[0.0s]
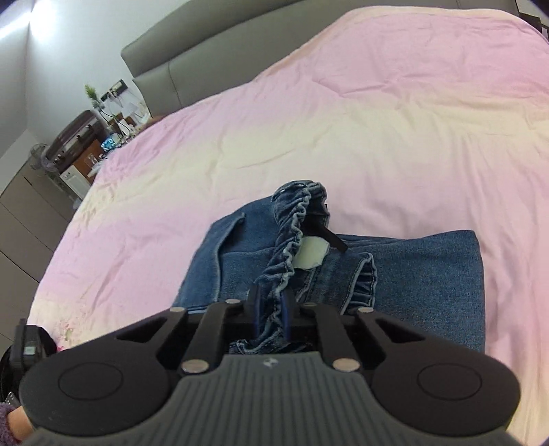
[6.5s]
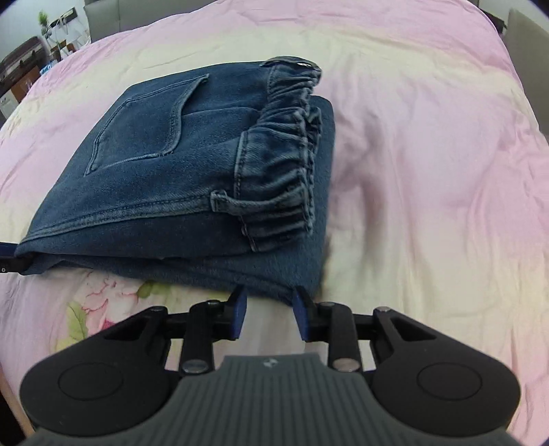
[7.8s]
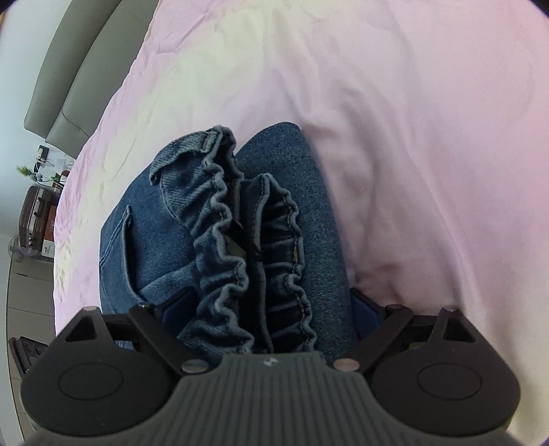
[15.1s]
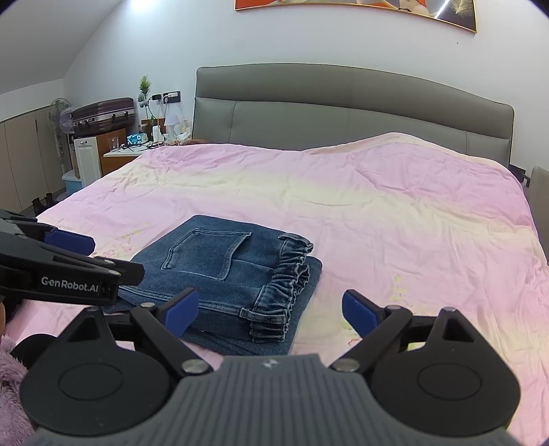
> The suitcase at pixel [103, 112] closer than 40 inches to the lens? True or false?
false
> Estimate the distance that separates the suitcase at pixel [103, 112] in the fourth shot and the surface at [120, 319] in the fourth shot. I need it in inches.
77.3 inches
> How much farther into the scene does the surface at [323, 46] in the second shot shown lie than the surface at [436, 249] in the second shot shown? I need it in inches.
7.3 inches
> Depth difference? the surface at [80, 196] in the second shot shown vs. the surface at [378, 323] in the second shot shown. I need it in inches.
3.8 inches
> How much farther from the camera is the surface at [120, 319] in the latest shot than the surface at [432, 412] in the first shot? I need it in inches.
1.7 inches
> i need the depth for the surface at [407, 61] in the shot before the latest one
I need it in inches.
4.2 inches
